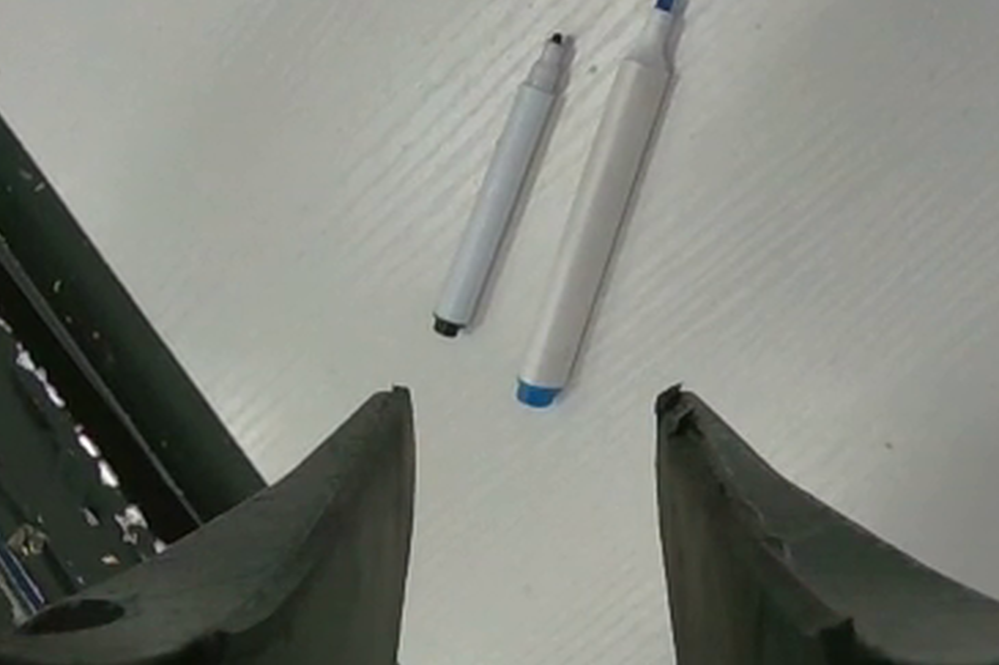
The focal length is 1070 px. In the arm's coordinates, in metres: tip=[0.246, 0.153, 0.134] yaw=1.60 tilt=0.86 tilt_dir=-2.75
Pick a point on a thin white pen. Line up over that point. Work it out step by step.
Thin white pen: at (532, 110)
Where the gripper would land: (730, 304)
Offset right in the picture ≈ -0.050 m
Offset up in the picture ≈ 0.047 m
Picture right, in the arm's axes = (cos(yaw), sin(yaw)) = (cos(1.60), sin(1.60)) = (-0.029, 1.000)
Picture up, in the arm's axes = (-sin(yaw), cos(yaw)) = (-1.000, -0.029)
Move = offset right * picture right + offset up * picture up = -0.050 * (-0.029, 1.000) + 0.047 * (-1.000, -0.029) = (-0.046, -0.051) m
Target = tip + move = (0.246, 0.153) + (-0.046, -0.051) = (0.200, 0.102) m
Length of the move = sqrt((-0.046)^2 + (-0.051)^2) = 0.069 m
Already lined up (within 0.02 m)? 0.069 >= 0.02, so no
